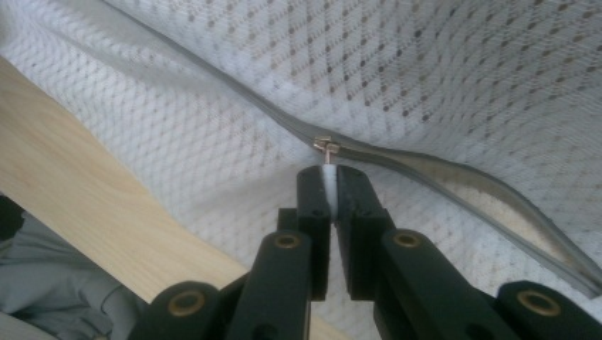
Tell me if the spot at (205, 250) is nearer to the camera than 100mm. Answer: No.
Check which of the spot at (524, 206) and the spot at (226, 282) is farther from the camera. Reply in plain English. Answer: Of the pair the spot at (524, 206) and the spot at (226, 282), the one farther out is the spot at (226, 282).
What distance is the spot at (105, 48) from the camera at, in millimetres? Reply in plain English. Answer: Seen from the camera, the spot at (105, 48) lies at a depth of 160mm.
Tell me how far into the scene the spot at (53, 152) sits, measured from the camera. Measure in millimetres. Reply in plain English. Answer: The distance from the camera to the spot at (53, 152) is 228mm.
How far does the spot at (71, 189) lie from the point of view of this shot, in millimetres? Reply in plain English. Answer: From the lens, the spot at (71, 189) is about 219mm away.
